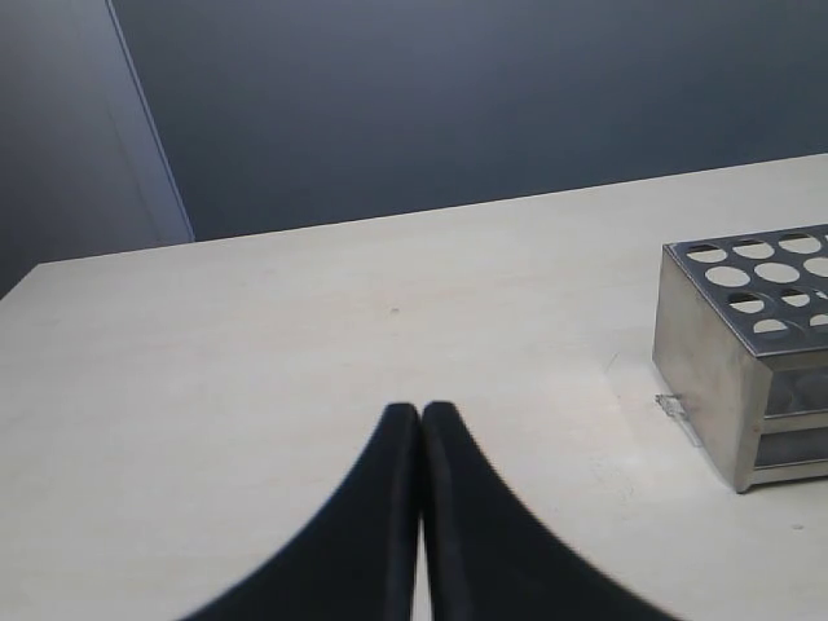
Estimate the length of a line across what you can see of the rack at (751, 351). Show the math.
True size ≈ 15.4 cm
Edges: (740, 236), (740, 492)
Size in pixels = 492 − 236 = 256 px
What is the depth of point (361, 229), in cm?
69.1
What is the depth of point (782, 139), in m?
1.03
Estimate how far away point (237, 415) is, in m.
0.45
